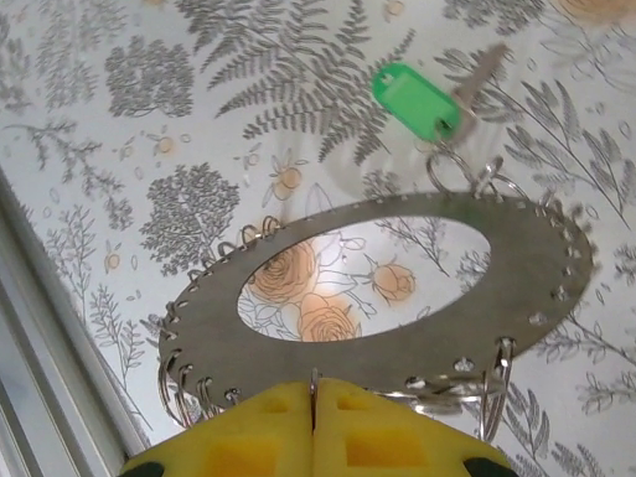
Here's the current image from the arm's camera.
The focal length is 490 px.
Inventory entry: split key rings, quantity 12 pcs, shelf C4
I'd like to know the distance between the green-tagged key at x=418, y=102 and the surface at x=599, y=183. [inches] 3.2
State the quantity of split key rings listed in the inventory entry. The entry lists 12 pcs of split key rings.
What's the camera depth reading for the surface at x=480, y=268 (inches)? 8.3
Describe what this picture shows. A yellow gripper is over an oval metal plate with rings through holes along its edge, one of them carrying a green-tagged key, on a surface patterned with grey plants and orange flowers.
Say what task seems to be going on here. The gripper seems to be handling the rings on a metal key holder, perhaps to take off or hang a key.
